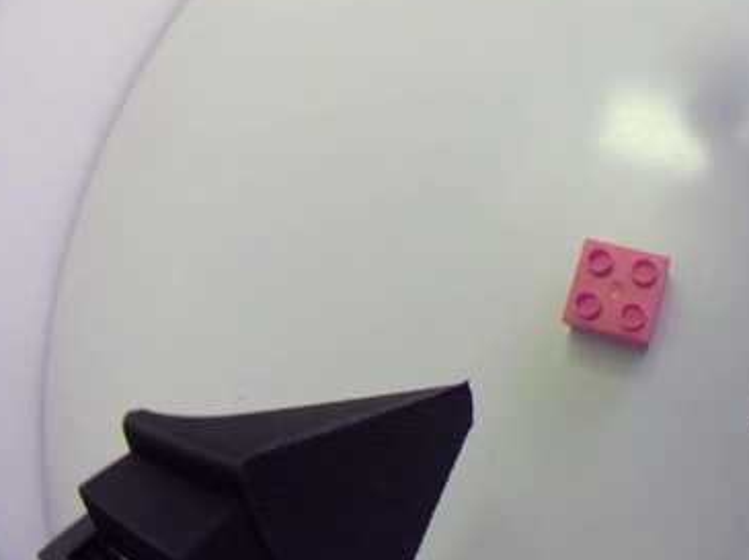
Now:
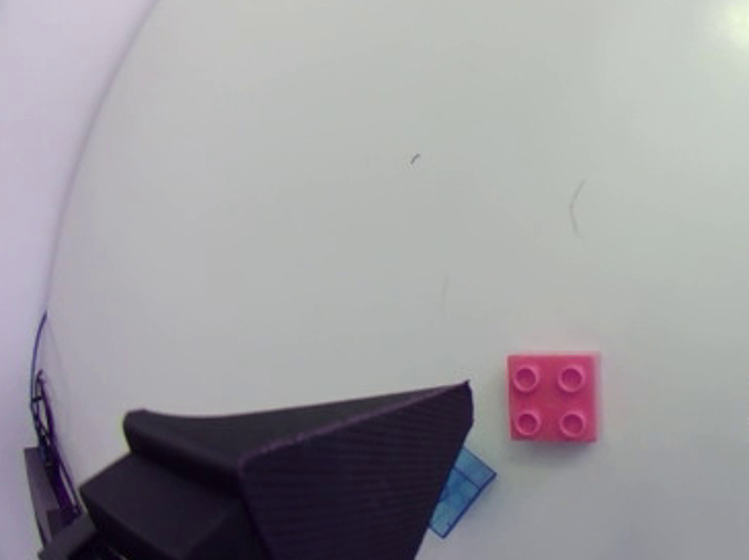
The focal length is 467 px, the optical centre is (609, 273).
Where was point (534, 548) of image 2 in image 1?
out of view
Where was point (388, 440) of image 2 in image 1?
on the gripper
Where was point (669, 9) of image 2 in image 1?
hidden
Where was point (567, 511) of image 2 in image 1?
out of view
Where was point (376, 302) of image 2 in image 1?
out of view
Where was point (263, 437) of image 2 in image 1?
on the gripper
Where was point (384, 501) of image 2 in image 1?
on the gripper
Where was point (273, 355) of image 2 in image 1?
out of view
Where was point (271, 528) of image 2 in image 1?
on the gripper
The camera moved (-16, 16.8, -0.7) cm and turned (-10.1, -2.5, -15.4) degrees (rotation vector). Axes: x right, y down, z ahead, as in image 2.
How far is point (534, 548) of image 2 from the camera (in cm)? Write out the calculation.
Match in image 1: out of view, so can't triangulate
Depth by eye ≈ 17.2 cm
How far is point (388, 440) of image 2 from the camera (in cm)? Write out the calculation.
Match in image 1: it moves with the camera, so can't triangulate
Depth by eye ≈ 7.3 cm
